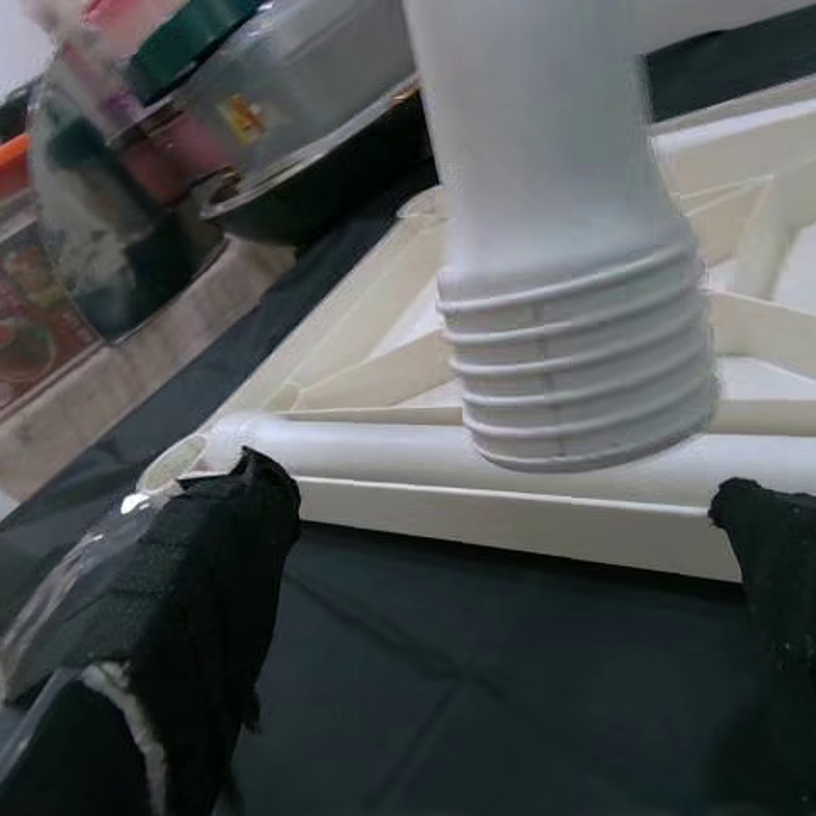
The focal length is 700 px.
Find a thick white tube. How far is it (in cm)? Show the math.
Position in the image: (573, 301)
Opposite edges: (449, 241), (675, 212)
Span in pixels = √((675 − 449)² + (241 − 212)²) = 228 px
Physical span ≈ 4.0 cm
Depth = focal length × physical span / span in pixels = 700 × 4.0 / 228 = 12.3 cm
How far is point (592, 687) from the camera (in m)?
0.220
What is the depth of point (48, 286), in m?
0.911
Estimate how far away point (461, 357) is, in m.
0.127
